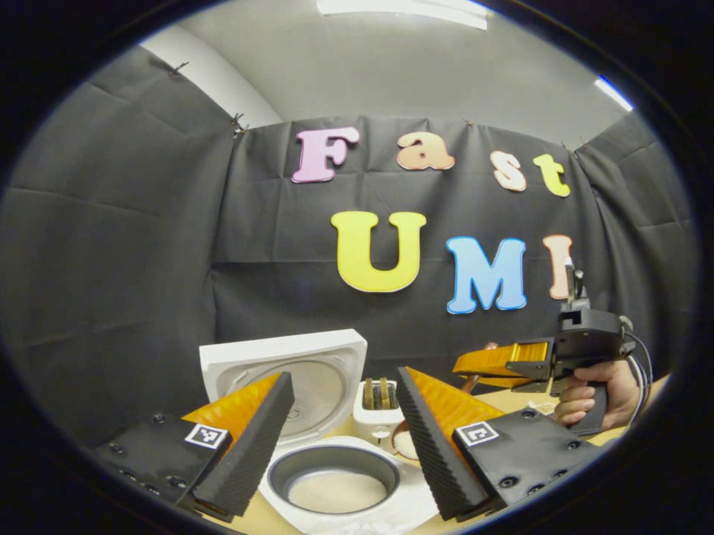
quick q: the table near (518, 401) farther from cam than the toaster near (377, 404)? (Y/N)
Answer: Y
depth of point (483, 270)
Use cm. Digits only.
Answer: 84.6
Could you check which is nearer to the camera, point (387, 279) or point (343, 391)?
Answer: point (343, 391)
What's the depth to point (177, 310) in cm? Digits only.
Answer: 64.9
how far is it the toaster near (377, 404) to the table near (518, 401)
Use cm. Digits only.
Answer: 62.3
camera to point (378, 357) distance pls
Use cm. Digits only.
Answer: 83.5
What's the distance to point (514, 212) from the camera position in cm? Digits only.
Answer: 84.9
